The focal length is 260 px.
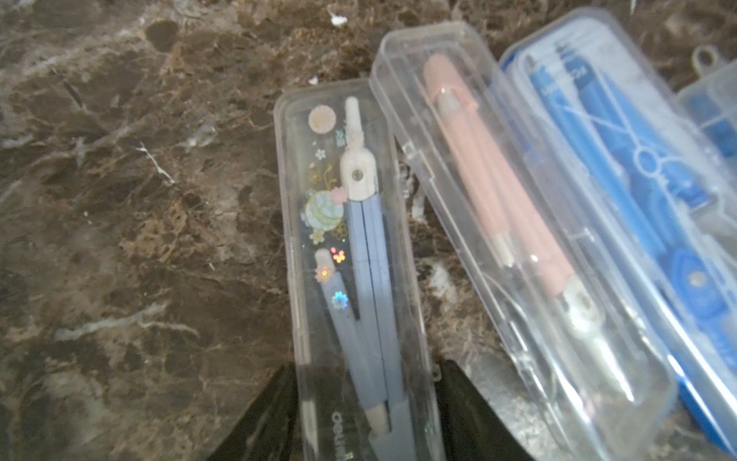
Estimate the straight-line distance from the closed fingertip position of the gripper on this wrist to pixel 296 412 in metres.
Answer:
0.029

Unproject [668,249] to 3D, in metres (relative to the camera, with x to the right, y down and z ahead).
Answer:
(0.102, 0.006, 0.086)

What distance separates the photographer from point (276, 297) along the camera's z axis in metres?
0.104

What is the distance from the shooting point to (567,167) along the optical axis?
93mm

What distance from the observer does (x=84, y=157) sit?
11.6cm

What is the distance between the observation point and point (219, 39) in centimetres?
12.2

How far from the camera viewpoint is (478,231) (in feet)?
0.309

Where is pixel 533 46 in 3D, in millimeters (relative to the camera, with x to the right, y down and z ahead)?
(65, -66, 100)

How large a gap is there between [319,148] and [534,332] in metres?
0.097

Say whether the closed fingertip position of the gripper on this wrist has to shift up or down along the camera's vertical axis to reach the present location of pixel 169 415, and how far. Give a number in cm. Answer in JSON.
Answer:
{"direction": "down", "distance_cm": 1.7}

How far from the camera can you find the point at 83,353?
0.104m

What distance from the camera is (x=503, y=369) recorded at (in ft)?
0.308

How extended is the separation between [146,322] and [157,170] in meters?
0.061

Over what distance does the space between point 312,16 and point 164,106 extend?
7.9cm

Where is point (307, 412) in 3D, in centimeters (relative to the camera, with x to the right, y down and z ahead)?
(-2.1, 6.2, 9.4)

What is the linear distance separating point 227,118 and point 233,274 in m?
0.066

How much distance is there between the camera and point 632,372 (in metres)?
0.086

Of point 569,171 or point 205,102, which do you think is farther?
point 205,102

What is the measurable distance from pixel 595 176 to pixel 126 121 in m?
0.195

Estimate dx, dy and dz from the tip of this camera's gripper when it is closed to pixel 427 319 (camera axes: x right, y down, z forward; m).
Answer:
(0.023, -0.018, 0.004)

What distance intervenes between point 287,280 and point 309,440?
0.054 m

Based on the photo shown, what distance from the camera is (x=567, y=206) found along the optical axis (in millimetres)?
93

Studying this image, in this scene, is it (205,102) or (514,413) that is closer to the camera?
(514,413)

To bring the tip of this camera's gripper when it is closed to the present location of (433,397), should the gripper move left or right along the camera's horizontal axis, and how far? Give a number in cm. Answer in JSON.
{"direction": "right", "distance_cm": 2.4}
